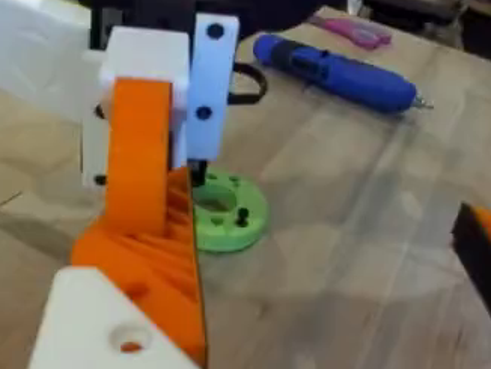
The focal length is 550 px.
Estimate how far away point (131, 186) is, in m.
0.170
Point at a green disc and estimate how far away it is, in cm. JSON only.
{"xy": [229, 199], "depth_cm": 44.8}
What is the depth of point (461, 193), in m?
0.545
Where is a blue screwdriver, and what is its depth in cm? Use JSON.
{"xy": [363, 83], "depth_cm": 64.2}
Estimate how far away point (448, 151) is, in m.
0.610
